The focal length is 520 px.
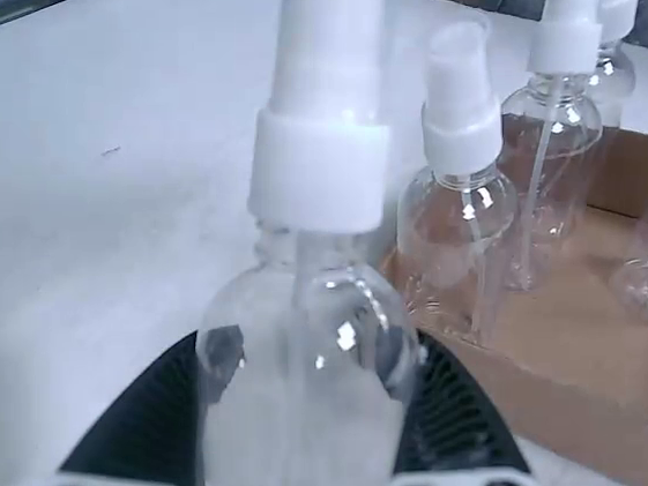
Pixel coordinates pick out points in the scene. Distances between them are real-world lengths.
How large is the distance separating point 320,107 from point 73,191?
0.350 metres

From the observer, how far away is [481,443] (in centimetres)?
8.7

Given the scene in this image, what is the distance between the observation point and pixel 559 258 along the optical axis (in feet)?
0.907

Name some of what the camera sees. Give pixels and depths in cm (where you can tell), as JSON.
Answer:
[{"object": "clear bottle", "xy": [310, 372]}, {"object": "cardboard box", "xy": [587, 313], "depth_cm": 24.9}]

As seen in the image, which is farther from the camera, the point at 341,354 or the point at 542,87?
the point at 542,87

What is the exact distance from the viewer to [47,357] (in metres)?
0.273

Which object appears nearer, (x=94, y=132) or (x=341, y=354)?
(x=341, y=354)

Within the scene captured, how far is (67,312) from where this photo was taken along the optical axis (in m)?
0.297

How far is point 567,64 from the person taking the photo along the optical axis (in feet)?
0.590

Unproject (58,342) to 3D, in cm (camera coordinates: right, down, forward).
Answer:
(-14.4, 5.4, 28.1)

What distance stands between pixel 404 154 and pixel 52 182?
0.258 metres

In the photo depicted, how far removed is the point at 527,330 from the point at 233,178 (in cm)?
22.9

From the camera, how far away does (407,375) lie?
10.4 cm

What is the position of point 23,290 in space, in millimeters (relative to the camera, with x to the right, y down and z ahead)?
(-179, 28, 310)

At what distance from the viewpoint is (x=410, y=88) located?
437 millimetres

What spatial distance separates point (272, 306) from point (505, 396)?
0.137m

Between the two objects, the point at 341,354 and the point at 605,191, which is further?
the point at 605,191

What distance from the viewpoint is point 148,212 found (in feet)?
1.181
